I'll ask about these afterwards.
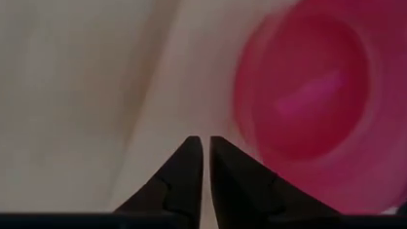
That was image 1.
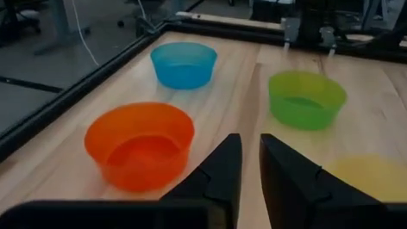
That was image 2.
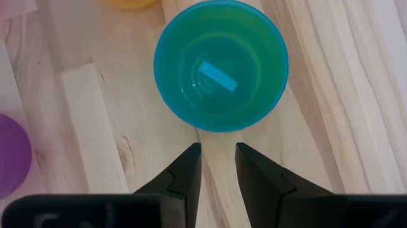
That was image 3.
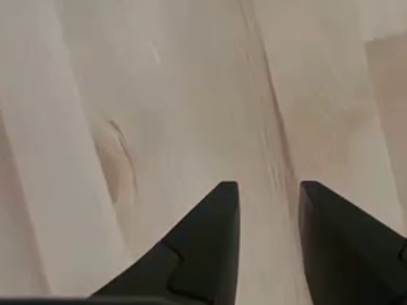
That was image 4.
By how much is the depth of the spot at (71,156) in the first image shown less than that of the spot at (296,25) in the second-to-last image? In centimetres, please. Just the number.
9.5
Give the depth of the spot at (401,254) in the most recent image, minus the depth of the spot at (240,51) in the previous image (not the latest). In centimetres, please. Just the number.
-15.3
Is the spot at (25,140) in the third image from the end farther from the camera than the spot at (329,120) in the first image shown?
Yes.
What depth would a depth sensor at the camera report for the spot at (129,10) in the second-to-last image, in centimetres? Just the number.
23.6
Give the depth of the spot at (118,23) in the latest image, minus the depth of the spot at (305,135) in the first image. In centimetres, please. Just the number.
5.3
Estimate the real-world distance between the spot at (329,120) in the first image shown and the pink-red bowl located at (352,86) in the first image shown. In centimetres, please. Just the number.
2.2
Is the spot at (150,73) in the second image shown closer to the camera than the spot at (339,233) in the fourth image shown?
No.
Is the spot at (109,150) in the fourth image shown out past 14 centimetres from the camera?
Yes.
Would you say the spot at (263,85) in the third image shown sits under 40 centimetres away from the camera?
Yes.
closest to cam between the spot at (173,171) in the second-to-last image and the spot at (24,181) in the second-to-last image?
spot at (173,171) in the second-to-last image
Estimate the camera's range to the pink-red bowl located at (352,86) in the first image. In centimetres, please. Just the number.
17.1
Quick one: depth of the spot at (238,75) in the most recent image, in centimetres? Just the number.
22.4
